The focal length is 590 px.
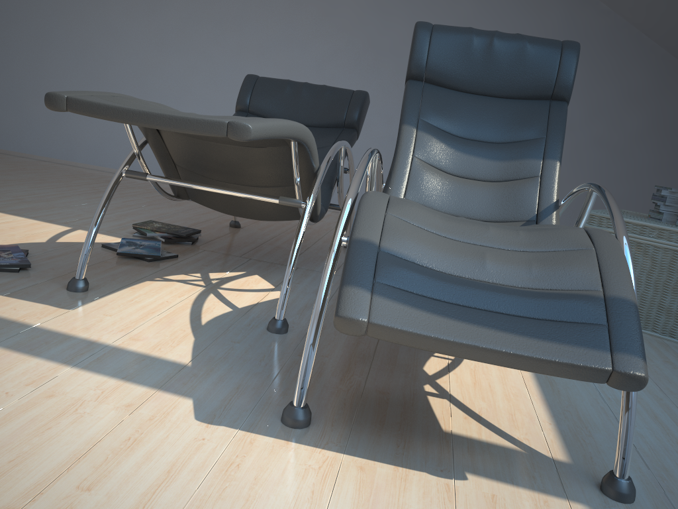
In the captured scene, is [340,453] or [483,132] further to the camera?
[483,132]

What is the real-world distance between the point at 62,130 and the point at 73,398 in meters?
4.85

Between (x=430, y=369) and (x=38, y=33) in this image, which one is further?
(x=38, y=33)

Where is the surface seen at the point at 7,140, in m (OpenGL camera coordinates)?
(-3.20, 1.10, -5.66)

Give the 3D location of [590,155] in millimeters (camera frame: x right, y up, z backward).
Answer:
(2071, 814, -4828)

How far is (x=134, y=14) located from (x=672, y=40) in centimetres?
443

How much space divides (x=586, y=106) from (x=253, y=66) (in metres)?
2.82

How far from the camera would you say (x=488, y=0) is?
4.75m

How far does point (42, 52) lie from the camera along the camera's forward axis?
544 cm

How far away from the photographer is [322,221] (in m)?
4.60

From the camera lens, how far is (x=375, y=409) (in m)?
1.57

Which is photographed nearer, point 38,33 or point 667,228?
point 667,228

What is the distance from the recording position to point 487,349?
116 centimetres

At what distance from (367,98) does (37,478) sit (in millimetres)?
2723

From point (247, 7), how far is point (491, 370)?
4.19 m

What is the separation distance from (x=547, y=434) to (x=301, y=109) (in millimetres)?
2305

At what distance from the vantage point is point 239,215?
269 cm

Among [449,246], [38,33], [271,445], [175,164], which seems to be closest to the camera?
[271,445]

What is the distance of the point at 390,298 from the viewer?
1.26 metres

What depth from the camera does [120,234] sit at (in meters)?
3.10

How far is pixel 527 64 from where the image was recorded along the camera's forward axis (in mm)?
2563

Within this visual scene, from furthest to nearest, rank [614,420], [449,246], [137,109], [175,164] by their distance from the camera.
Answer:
1. [175,164]
2. [614,420]
3. [137,109]
4. [449,246]

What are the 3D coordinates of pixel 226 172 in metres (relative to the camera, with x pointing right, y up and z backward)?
(-0.46, 0.33, -2.39)
